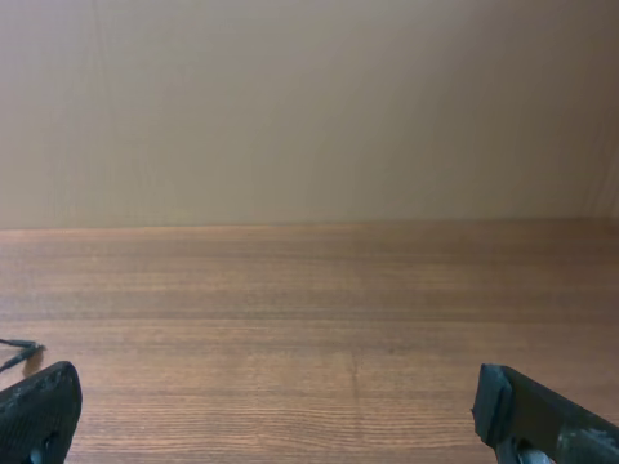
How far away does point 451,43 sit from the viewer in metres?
0.55

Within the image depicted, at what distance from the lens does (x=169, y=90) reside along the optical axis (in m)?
0.54

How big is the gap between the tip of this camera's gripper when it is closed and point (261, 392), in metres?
0.26

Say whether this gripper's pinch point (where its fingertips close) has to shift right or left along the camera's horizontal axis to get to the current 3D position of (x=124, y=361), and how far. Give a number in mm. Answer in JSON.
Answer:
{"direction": "left", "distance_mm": 159}

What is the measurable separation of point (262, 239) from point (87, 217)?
0.894ft

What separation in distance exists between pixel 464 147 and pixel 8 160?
651 millimetres

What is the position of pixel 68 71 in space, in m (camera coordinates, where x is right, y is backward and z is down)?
(-0.313, -0.522, -0.209)

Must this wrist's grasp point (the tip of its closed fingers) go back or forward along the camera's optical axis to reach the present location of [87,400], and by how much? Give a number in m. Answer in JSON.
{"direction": "forward", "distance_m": 0.226}

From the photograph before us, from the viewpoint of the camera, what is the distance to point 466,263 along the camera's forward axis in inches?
20.97

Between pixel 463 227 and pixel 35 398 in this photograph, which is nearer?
pixel 35 398

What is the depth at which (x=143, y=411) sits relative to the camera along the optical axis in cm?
31.4

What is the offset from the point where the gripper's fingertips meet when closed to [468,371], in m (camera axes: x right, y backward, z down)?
(0.141, -0.269, 0.085)

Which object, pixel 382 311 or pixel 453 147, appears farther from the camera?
pixel 453 147

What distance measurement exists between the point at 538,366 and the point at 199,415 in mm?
288

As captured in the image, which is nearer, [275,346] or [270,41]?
[275,346]

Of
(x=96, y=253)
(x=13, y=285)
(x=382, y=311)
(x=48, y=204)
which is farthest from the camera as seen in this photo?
(x=48, y=204)

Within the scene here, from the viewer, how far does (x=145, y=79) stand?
0.53m

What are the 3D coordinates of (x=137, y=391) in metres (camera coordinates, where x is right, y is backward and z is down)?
(-0.140, -0.332, 0.130)

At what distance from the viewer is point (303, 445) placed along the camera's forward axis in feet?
0.96

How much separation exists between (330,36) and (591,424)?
54.0 cm

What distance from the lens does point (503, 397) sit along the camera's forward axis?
0.09m

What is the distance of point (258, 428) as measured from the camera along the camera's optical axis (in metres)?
0.30

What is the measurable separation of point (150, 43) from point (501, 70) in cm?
45.9

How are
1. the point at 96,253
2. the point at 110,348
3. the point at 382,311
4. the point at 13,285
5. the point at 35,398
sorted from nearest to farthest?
the point at 35,398, the point at 110,348, the point at 382,311, the point at 13,285, the point at 96,253

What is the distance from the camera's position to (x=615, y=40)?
56.3 centimetres

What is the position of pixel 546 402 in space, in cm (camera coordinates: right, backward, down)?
(4.2, -7.7, 3.1)

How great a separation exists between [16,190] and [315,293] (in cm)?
47.0
